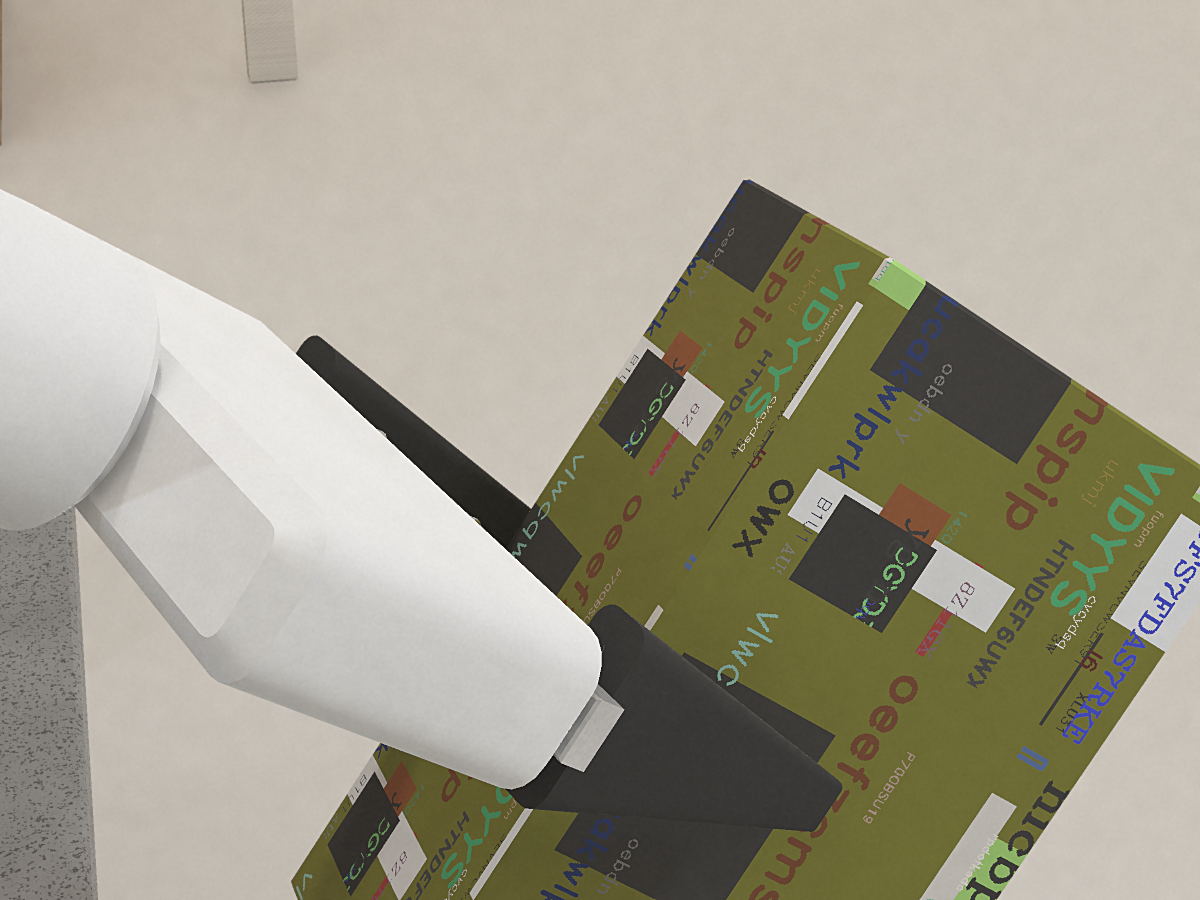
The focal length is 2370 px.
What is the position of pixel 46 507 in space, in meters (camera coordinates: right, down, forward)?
(-0.079, 0.008, 0.339)

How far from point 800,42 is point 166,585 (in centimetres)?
327.3

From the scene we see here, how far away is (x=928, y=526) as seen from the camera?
0.422 meters

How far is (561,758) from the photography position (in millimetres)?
350

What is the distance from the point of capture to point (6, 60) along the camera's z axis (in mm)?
3486

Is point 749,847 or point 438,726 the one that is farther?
point 749,847

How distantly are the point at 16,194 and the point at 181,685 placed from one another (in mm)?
1231

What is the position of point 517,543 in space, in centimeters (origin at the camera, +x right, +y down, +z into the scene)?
(-1.6, 1.9, 47.2)

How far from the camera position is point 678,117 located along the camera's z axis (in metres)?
3.206

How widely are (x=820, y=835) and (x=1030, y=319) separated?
2184 mm

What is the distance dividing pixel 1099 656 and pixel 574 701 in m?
0.139

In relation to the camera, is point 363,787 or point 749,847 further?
point 363,787

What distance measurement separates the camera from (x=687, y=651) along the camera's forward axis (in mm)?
414

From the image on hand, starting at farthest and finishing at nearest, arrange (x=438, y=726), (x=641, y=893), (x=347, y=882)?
(x=347, y=882)
(x=641, y=893)
(x=438, y=726)

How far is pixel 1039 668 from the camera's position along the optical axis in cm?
43.8

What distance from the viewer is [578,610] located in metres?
0.436

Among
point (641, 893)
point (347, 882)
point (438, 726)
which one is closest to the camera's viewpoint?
point (438, 726)

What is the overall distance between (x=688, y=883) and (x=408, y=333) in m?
2.147

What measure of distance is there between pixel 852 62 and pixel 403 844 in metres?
3.065

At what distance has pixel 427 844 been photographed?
0.441 metres

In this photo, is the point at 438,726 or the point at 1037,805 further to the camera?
the point at 1037,805

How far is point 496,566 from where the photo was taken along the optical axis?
35.0 cm

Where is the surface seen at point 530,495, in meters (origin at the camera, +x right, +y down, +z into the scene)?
(-0.065, 0.042, 2.208)
